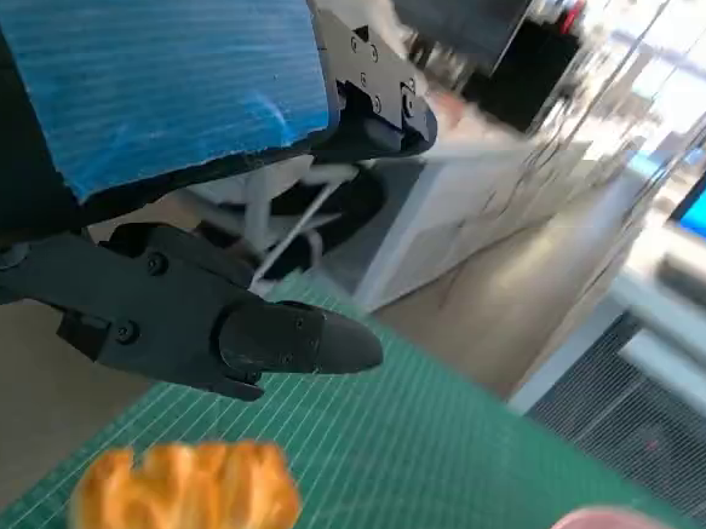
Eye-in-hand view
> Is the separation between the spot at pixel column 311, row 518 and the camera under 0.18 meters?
No
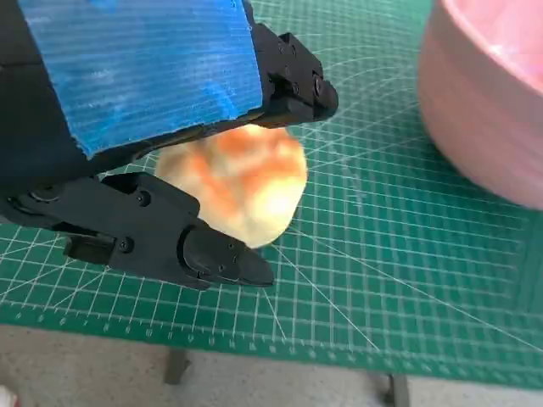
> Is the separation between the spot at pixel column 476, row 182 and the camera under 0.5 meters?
Yes
